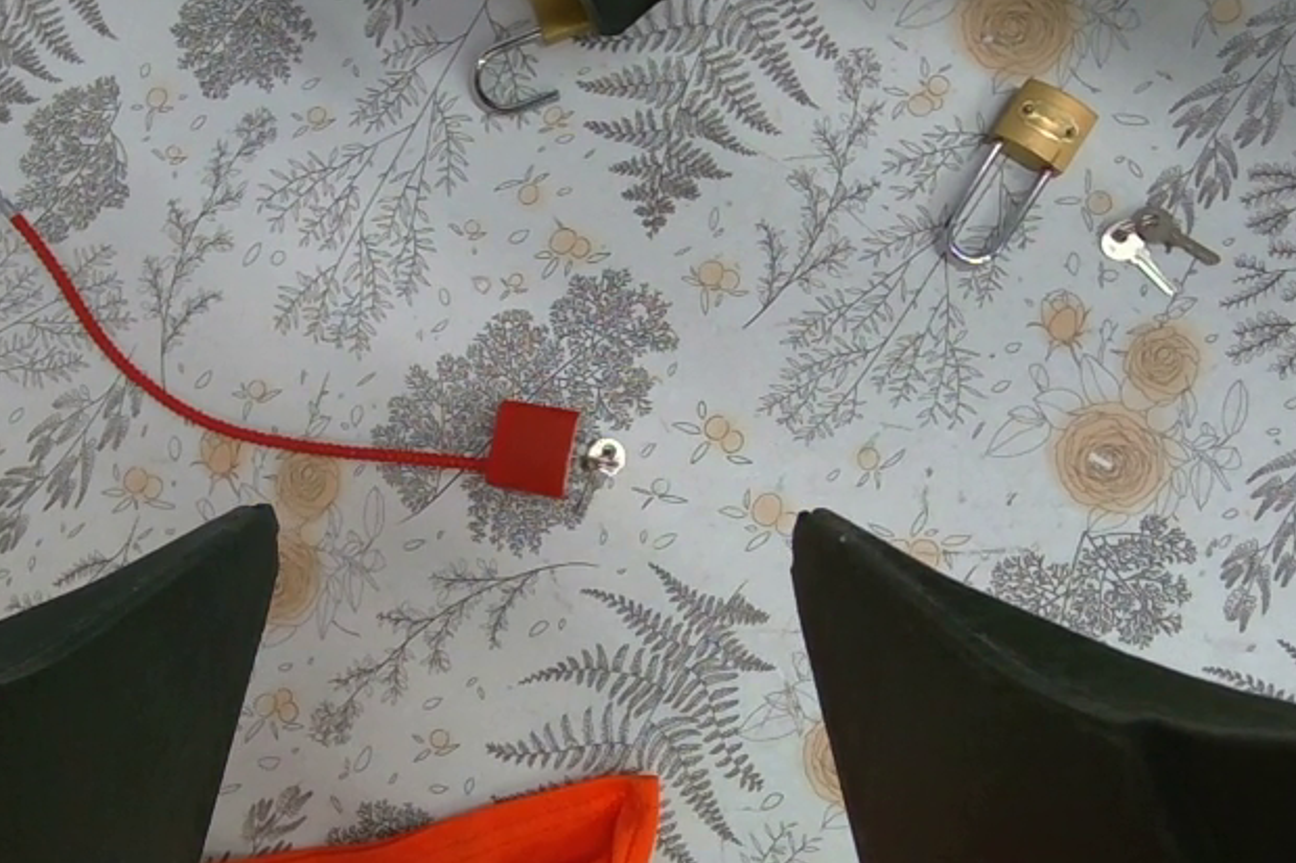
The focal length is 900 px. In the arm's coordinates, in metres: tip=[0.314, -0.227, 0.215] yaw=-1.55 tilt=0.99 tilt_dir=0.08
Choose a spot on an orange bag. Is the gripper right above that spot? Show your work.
Orange bag: pixel (552, 847)
Where the gripper would land: (590, 517)
Offset right in the picture ≈ -0.015 m
Offset up in the picture ≈ -0.124 m
Picture right, in the arm's axes = (cos(yaw), sin(yaw)) = (cos(-1.55), sin(-1.55)) = (0.021, -1.000)
Picture up, in the arm's axes = (-sin(yaw), cos(yaw)) = (1.000, 0.021)
Move = offset right · picture right + offset up · picture up = -0.015 · (0.021, -1.000) + (-0.124) · (1.000, 0.021) = (-0.124, 0.012) m
Target = tip + move = (0.314, -0.227) + (-0.124, 0.012) = (0.190, -0.215) m
Distance to move = √((-0.124)² + 0.012²) = 0.125 m
Lined up (within 0.02 m)? 0.125 ≥ 0.02, so no
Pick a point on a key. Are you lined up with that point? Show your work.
Key: pixel (1125, 247)
Where the gripper would land: (590, 517)
Offset right in the picture ≈ 0.205 m
Offset up in the picture ≈ 0.103 m
Picture right, in the arm's axes = (cos(yaw), sin(yaw)) = (cos(-1.55), sin(-1.55)) = (0.021, -1.000)
Picture up, in the arm's axes = (-sin(yaw), cos(yaw)) = (1.000, 0.021)
Move = offset right · picture right + offset up · picture up = 0.205 · (0.021, -1.000) + 0.103 · (1.000, 0.021) = (0.107, -0.203) m
Target = tip + move = (0.314, -0.227) + (0.107, -0.203) = (0.421, -0.430) m
Distance to move = √(0.107² + (-0.203)²) = 0.229 m
Lined up (within 0.02 m)? 0.229 ≥ 0.02, so no
